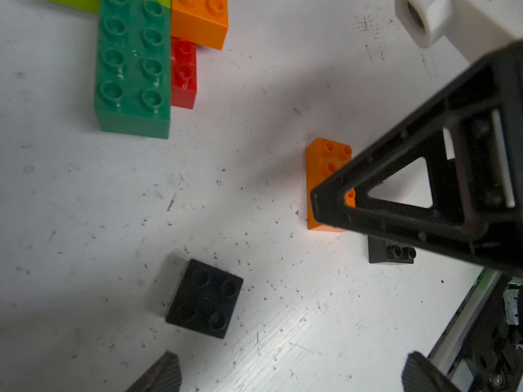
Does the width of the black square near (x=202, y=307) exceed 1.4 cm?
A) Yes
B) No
A) Yes

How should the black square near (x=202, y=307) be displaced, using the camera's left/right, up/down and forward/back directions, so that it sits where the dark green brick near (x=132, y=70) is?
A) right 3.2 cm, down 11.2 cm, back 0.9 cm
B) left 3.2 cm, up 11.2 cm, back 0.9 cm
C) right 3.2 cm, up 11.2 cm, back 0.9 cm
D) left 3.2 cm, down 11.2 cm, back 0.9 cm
B) left 3.2 cm, up 11.2 cm, back 0.9 cm

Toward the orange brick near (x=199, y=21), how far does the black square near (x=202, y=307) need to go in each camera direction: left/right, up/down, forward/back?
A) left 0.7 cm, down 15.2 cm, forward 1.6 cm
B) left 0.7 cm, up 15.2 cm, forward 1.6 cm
B) left 0.7 cm, up 15.2 cm, forward 1.6 cm

